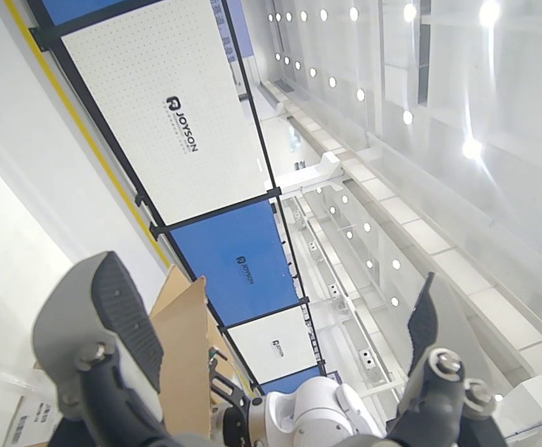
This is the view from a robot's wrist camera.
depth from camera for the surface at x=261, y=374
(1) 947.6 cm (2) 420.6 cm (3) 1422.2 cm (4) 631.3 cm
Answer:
2
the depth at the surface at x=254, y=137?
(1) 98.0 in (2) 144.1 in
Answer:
1
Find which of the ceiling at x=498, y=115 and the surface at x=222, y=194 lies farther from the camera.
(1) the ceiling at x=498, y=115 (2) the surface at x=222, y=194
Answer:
1
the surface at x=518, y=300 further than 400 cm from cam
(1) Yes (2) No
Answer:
1
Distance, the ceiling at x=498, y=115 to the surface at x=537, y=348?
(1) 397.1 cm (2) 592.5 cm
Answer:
2
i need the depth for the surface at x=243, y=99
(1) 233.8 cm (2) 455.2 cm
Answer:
1
